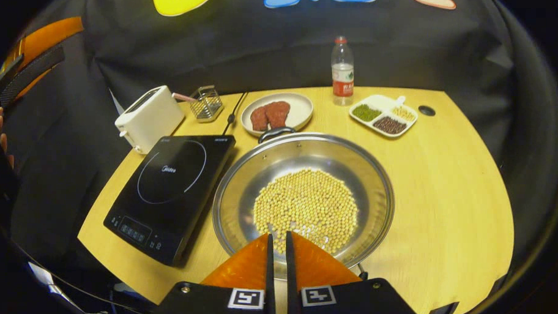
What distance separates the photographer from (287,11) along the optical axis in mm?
446

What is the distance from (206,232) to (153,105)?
0.46m

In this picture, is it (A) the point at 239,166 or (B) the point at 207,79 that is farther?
(B) the point at 207,79

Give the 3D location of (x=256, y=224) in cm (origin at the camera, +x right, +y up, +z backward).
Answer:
(-3.8, -13.4, -32.3)

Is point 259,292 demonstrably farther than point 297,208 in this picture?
No

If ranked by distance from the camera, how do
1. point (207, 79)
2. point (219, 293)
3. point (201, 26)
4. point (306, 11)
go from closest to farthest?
point (219, 293) → point (306, 11) → point (201, 26) → point (207, 79)

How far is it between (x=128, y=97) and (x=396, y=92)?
1085 mm

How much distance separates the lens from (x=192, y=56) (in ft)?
1.94

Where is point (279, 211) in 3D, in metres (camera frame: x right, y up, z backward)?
(0.002, -0.109, -0.333)

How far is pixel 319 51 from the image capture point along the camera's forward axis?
54.3 cm

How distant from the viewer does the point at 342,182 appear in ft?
1.12

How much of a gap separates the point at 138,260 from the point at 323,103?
2.277ft

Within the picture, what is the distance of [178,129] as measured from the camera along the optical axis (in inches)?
24.45

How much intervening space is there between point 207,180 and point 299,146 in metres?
0.19

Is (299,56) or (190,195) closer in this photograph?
(190,195)

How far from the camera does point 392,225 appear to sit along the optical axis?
0.28 metres

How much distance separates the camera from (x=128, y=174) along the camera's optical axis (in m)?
0.52

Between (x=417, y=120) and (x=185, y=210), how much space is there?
1.983ft

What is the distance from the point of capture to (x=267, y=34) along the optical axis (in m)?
0.52

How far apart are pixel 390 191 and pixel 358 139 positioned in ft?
0.69

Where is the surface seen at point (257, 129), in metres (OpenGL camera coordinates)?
(-0.058, 0.084, -0.518)

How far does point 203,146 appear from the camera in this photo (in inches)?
17.29

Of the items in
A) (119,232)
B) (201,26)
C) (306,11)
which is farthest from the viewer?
(201,26)
